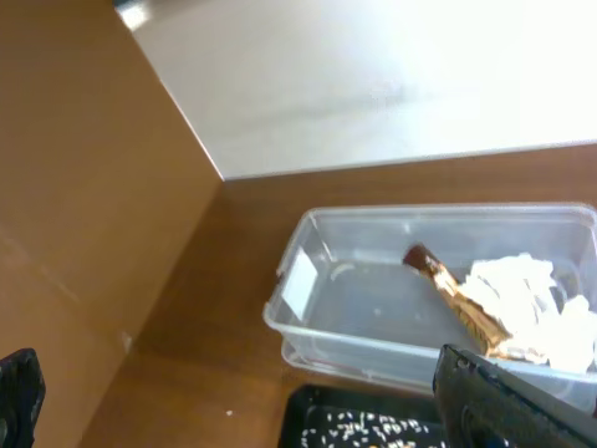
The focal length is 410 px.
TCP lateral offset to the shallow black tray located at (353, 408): Right: 12.7 cm.
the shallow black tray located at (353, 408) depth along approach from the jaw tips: 24.8 cm.
